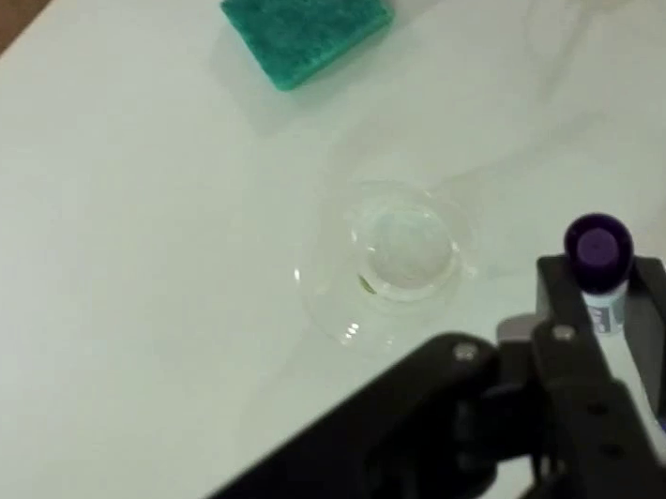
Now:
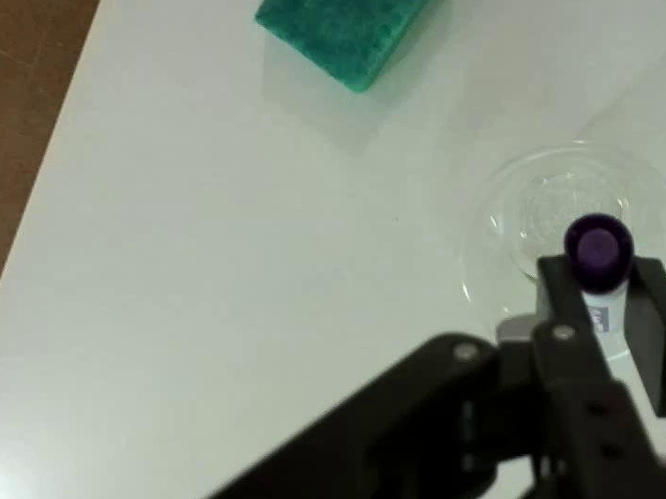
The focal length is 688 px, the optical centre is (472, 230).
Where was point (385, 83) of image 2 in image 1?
[305, 90]
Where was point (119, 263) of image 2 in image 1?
[39, 152]
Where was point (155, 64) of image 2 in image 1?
[130, 8]
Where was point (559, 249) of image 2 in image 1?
[394, 268]
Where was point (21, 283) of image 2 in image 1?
out of view
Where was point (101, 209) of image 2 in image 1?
[41, 104]
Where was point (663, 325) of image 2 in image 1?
on the gripper
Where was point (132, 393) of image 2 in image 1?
[8, 262]
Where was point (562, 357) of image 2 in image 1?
on the gripper
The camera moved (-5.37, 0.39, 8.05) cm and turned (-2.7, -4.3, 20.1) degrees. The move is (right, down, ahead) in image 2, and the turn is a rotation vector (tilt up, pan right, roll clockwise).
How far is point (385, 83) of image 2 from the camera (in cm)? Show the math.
In image 1: (305, 90)
Lens distortion: small
Corrected for the turn = (305, 90) rotated by (2.7, 4.3, -20.1) degrees = (314, 116)
Parallax in x = 314 − 385 = -71 px
Pixels from centre = 314 − 472 = -158 px
Depth = (focal length × move right − pixels from centre × move ahead) / parallax = (688 × (-5.37) − (-158) × 8.05) / (-71) = (-3694.56 − (-1271.9)) / (-71) = -2422.66 / (-71) = 34.1 cm
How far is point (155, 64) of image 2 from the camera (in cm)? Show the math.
In image 1: (130, 8)
Lens distortion: small
Corrected for the turn = (130, 8) rotated by (2.7, 4.3, -20.1) degrees = (129, 101)
Parallax in y = 101 − 64 = 37 px
Pixels from centre = 101 − 230 = -129 px
Depth = (focal length × move down − pixels from centre × move ahead) / parallax = (688 × 0.39 − (-129) × 8.05) / 37 = (268.32 − (-1038.45)) / 37 = 1306.77 / 37 = 35.3 cm
